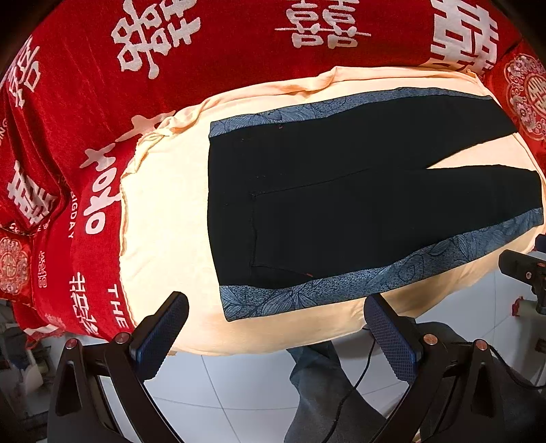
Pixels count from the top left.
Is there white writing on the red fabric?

Yes, there is.

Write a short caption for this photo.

Dark garment laid out on cream cloth

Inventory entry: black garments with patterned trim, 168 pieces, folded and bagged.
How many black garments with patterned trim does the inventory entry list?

168 pieces

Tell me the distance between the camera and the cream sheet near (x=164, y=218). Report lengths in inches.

13.3 inches.

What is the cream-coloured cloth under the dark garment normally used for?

It is normally used to cover a surface such as a bed or table.

